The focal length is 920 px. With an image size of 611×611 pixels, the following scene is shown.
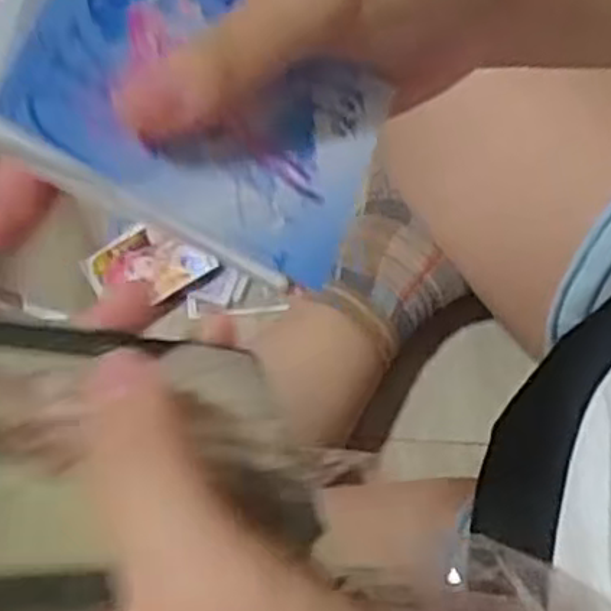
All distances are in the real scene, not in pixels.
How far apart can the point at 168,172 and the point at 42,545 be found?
0.095 m

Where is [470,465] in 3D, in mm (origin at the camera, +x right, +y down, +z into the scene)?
(107, 105, 603)

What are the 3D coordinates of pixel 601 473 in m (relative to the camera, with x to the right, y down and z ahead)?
(0.108, 0.062, 0.340)

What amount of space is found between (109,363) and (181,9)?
9.4 cm

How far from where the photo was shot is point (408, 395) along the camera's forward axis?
2.065ft

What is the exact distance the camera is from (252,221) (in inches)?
8.83

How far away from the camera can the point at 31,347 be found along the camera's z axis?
181 mm

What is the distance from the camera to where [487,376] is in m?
0.634

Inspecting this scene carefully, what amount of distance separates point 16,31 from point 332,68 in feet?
0.264

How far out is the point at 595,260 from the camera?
497 mm

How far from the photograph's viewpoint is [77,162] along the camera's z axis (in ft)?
0.683

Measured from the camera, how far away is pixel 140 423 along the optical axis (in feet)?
0.545

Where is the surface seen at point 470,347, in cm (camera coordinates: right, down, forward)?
(11.3, 2.9, 63.7)

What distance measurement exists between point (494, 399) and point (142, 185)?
456mm

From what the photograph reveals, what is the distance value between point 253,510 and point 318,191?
8.8cm

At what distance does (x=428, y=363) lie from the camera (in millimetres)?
635

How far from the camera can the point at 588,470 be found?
0.349m
